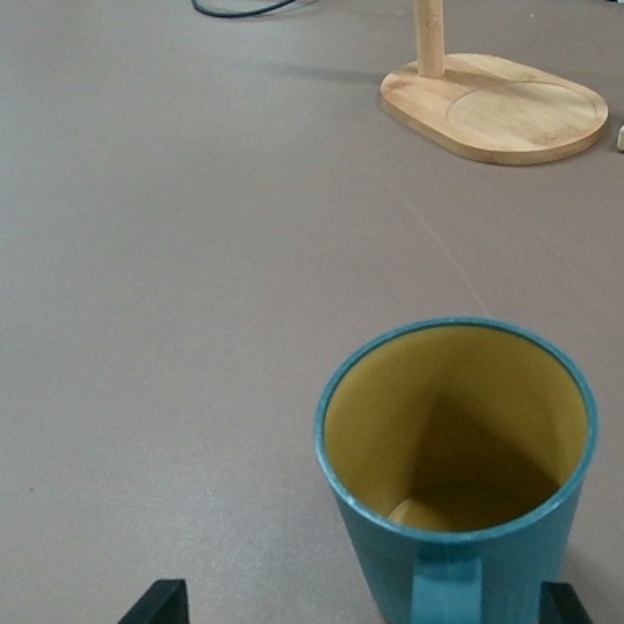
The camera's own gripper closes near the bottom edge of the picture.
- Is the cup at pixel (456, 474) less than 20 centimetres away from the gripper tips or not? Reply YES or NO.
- YES
